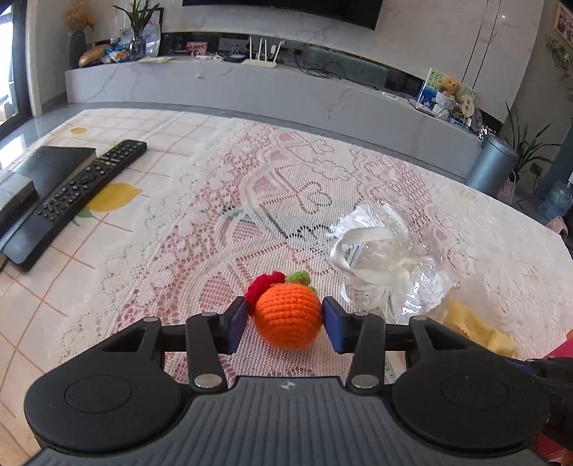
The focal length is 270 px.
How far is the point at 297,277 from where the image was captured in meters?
0.15

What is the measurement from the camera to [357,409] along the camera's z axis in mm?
52

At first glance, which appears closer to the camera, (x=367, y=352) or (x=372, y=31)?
(x=367, y=352)

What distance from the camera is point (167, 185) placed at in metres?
0.25

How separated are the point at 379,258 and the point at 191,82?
164.6cm

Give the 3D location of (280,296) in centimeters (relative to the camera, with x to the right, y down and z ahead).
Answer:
(-0.3, 2.9, 13.4)

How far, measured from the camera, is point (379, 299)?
181 mm

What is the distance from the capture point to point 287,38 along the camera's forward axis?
50.88 inches

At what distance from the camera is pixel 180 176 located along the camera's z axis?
0.27m

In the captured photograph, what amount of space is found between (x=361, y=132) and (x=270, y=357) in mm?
1529

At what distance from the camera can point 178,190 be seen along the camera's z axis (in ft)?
0.82

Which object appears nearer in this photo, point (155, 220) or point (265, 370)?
point (265, 370)

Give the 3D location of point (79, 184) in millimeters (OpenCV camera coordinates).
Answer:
(-222, -60, 216)

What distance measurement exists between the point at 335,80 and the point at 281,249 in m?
1.46

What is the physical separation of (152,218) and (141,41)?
189.0 centimetres

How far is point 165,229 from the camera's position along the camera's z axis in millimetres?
211

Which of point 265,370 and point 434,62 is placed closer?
point 265,370

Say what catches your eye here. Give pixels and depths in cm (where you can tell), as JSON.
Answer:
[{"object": "black remote", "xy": [71, 195], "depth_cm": 20.2}, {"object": "orange crocheted fruit", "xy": [288, 319], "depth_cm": 12.8}, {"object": "dark flat box", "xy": [50, 165]}]
